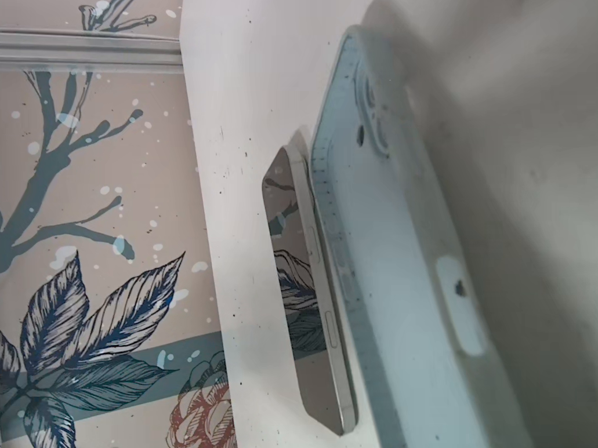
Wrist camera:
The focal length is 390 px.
Question: Depth estimate for the spot at pixel [271, 103], please.
1) 16.3 cm 2) 26.0 cm
Answer: 2

Question: Need depth of the spot at pixel [309, 268] from the camera.
1) 2.1 cm 2) 4.5 cm 3) 9.6 cm 4) 20.6 cm
Answer: 4

Question: What distance separates the spot at pixel [152, 106] from the spot at pixel [271, 103]?
1) 50.8 cm 2) 109.9 cm
Answer: 1

Question: Find which of the spot at pixel [558, 273] and the spot at pixel [94, 54] lies farther from the camera.
1) the spot at pixel [558, 273] 2) the spot at pixel [94, 54]
Answer: 2

Question: So how far is the spot at pixel [558, 273] from the spot at pixel [309, 268]?
1) 22.6 cm 2) 4.6 cm 3) 13.3 cm 4) 7.8 cm
Answer: 3

Question: What's the depth to the spot at pixel [11, 254]?
1) 61.3 cm 2) 29.7 cm
Answer: 1

Question: Give me the depth of the spot at pixel [152, 106].
1) 105.7 cm 2) 69.7 cm 3) 160.4 cm 4) 243.4 cm
Answer: 2

